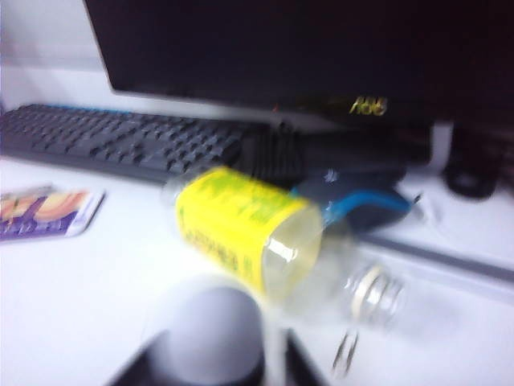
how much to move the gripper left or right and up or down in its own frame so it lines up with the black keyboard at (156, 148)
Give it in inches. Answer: left by 4 inches; down by 3 inches
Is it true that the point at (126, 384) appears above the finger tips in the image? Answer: no
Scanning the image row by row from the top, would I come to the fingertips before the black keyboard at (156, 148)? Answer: no
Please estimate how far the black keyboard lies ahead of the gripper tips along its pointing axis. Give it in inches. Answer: 11 inches
